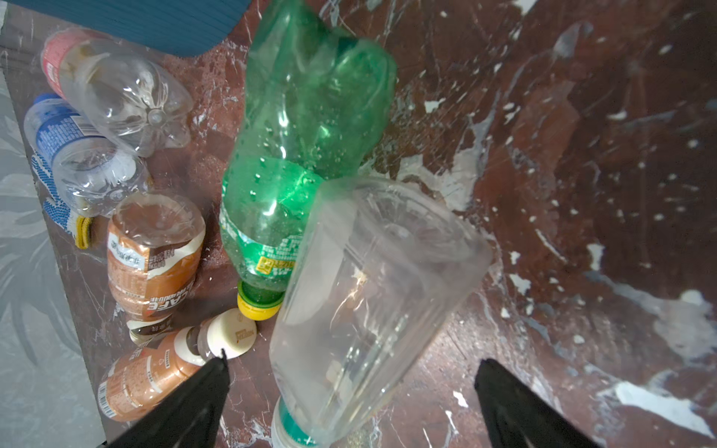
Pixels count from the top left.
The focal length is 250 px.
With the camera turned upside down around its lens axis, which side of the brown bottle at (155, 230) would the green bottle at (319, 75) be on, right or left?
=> left
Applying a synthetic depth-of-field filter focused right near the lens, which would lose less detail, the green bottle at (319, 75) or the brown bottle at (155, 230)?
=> the green bottle
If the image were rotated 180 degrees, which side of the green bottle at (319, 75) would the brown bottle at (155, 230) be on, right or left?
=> right
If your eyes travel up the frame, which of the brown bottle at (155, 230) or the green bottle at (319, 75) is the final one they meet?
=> the green bottle
